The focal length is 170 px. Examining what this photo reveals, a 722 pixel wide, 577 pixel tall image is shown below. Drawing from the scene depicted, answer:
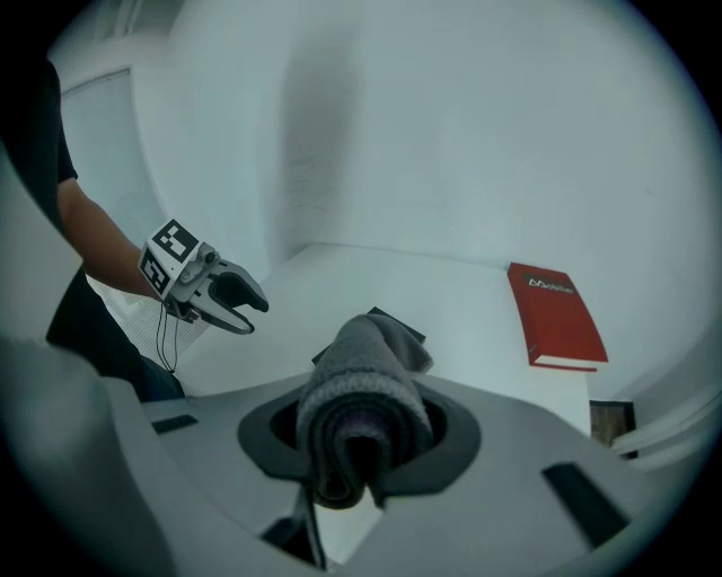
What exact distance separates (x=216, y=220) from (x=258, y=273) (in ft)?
1.401

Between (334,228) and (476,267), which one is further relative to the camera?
(334,228)

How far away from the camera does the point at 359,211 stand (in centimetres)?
48.4

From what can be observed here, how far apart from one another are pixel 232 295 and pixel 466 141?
1.812ft

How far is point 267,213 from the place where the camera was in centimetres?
65.7

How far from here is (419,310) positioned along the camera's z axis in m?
0.320

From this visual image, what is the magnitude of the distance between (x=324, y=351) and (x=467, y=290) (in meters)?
0.321

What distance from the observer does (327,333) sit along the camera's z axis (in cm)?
30.8

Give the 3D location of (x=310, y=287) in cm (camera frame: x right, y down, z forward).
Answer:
(-13.3, 0.7, 42.5)

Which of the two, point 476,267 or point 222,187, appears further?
point 222,187

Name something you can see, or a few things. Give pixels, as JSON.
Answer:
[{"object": "rolled cloth", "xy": [368, 378]}]

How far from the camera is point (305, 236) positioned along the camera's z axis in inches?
25.42

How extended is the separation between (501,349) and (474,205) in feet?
1.034

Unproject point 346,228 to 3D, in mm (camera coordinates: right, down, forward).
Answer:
(-52, -188, 541)

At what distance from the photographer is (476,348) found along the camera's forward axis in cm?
23.9

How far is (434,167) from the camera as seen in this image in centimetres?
32.6

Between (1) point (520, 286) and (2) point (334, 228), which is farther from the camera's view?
(2) point (334, 228)

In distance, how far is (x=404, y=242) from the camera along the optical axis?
486 mm
